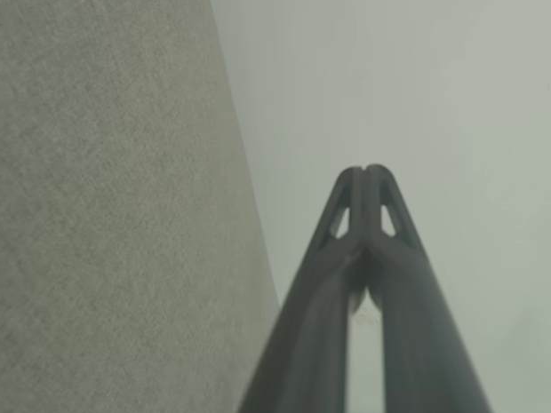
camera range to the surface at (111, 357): 243 millimeters
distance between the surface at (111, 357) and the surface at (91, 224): 68 millimeters
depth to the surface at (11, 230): 184 millimeters
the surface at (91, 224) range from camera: 224 millimeters
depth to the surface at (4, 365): 186 millimeters
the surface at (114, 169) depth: 235 millimeters
